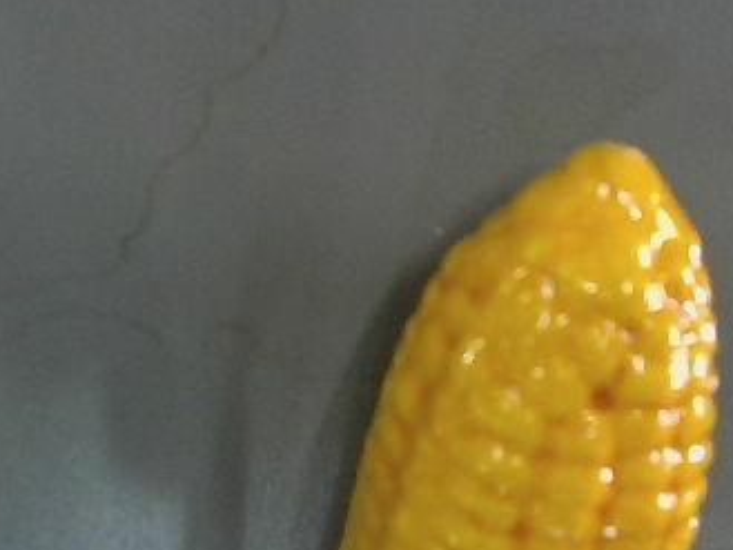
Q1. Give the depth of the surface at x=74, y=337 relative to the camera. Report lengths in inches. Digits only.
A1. 5.5

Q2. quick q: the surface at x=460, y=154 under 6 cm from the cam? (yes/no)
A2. no

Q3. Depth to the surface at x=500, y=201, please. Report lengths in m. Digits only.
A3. 0.135

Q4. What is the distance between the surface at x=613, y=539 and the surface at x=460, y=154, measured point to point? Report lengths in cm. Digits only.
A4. 5.0

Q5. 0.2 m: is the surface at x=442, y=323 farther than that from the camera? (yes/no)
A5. no

